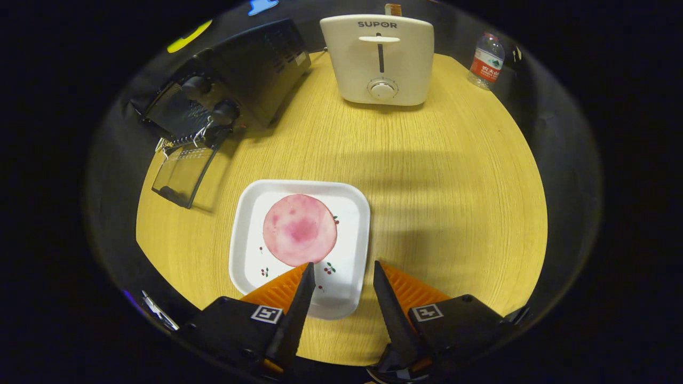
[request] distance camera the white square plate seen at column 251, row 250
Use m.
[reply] 0.164 meters
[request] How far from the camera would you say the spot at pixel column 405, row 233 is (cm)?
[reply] 15.0 centimeters
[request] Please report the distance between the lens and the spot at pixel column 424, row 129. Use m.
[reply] 0.196 meters
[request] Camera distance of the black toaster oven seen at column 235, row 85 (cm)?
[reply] 12.6 centimeters
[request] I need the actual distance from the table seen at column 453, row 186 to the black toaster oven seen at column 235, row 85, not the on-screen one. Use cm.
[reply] 28.7 centimeters
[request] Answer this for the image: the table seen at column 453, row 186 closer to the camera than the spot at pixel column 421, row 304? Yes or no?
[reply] No
